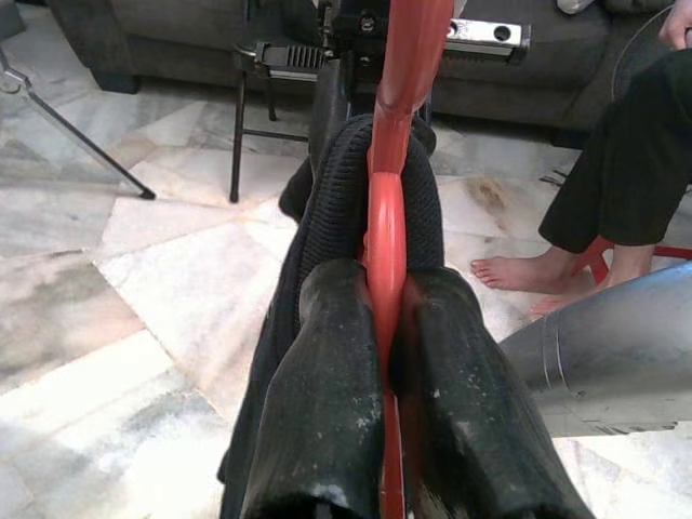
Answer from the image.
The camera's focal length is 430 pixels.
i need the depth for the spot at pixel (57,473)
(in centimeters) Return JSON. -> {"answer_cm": 68.6}
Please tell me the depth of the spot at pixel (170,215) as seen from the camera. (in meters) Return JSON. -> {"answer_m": 1.086}
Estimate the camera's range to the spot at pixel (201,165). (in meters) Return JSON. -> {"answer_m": 1.223}
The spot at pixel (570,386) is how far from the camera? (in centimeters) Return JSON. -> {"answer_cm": 28.8}
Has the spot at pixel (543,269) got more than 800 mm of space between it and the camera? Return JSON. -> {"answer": true}
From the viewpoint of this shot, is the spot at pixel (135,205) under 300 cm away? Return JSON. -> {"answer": true}
